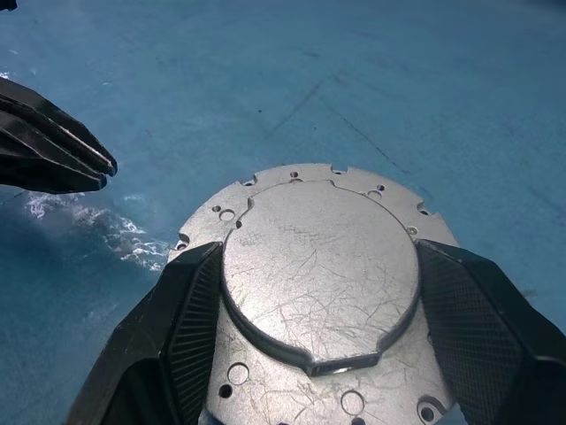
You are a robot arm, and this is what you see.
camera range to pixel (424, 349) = 8.7 centimeters
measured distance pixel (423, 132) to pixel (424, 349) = 16.9 centimeters
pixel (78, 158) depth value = 12.5 centimeters
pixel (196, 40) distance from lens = 30.6 centimeters
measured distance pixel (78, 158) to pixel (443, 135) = 20.3 centimeters
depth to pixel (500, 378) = 6.3 centimeters
